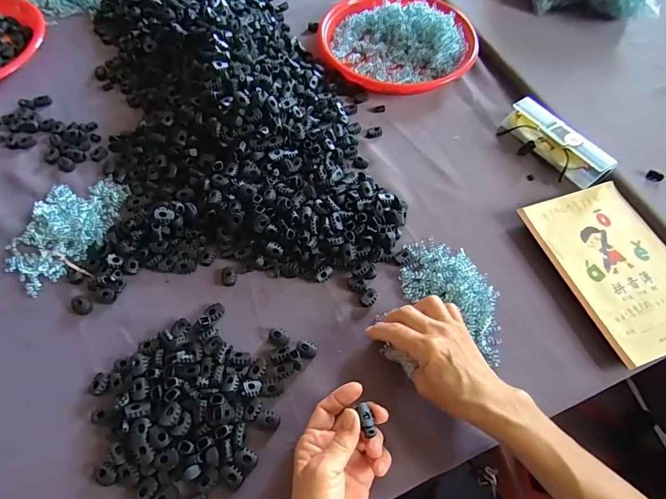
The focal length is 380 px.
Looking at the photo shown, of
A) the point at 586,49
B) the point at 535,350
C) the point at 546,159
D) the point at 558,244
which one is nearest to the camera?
the point at 535,350

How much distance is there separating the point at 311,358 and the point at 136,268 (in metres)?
0.23

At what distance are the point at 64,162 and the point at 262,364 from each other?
39.9 cm

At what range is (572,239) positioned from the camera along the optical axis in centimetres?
46.4

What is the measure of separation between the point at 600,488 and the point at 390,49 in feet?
2.08

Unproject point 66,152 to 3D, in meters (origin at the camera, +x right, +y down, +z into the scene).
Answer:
(-0.369, -0.134, 0.526)

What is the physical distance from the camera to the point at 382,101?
0.59 metres

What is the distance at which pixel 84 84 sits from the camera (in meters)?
0.61

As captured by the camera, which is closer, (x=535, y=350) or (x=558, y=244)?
(x=535, y=350)

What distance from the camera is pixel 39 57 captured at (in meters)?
0.63

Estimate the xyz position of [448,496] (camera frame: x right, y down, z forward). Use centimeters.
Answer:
(13.5, 29.0, 44.0)

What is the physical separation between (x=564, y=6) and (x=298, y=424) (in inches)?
32.58

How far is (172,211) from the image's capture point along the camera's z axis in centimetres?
44.4

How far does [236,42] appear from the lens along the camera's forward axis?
529 mm

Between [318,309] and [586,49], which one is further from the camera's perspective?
[586,49]

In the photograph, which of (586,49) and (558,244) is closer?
(558,244)

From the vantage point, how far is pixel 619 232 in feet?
1.56

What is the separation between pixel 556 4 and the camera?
700 mm

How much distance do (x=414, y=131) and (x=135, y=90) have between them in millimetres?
431

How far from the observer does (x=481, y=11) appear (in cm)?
73.5

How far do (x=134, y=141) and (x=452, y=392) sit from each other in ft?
1.65

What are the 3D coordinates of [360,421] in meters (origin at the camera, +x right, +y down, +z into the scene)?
(0.024, 0.147, 0.321)

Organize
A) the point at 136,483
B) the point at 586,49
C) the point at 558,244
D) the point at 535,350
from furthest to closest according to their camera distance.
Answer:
the point at 586,49
the point at 558,244
the point at 535,350
the point at 136,483
